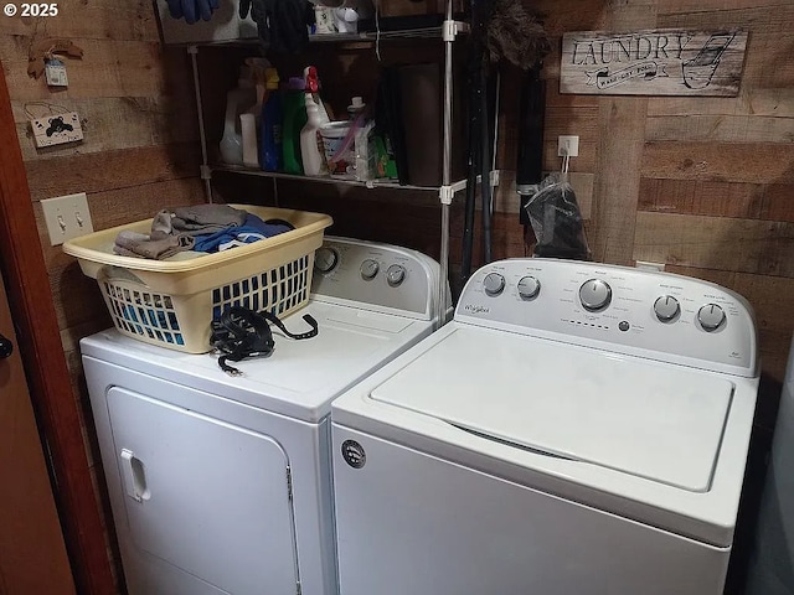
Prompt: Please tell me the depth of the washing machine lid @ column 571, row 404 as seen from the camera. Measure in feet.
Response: 5.8 ft

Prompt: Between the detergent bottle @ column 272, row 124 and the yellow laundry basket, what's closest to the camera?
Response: The yellow laundry basket

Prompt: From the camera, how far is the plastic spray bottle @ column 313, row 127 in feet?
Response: 7.3 ft

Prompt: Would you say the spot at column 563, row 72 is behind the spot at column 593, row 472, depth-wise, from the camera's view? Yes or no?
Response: Yes

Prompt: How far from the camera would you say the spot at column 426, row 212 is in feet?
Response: 7.8 ft

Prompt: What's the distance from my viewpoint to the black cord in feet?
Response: 6.6 ft

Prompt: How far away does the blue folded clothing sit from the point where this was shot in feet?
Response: 6.9 ft

